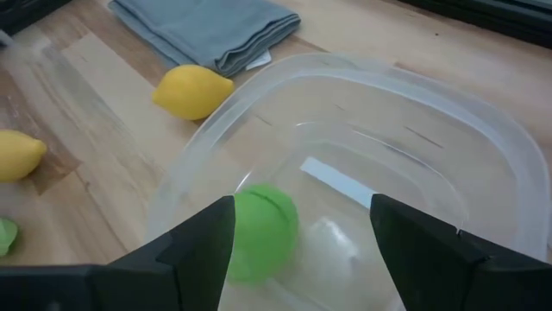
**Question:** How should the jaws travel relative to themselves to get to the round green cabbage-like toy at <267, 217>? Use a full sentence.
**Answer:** For the jaws to reach the round green cabbage-like toy at <267, 217>, they need to travel 0.015 meters left, 0.014 meters down and 0.013 meters forward.

